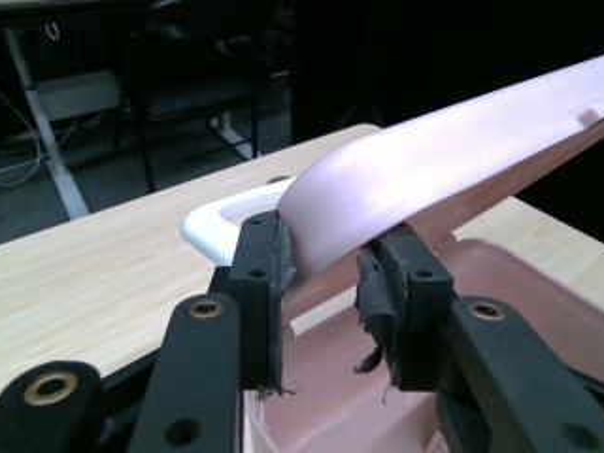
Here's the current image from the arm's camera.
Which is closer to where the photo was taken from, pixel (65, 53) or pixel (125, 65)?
pixel (125, 65)

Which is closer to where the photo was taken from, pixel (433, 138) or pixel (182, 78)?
pixel (433, 138)

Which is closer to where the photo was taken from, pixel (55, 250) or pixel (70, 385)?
pixel (70, 385)

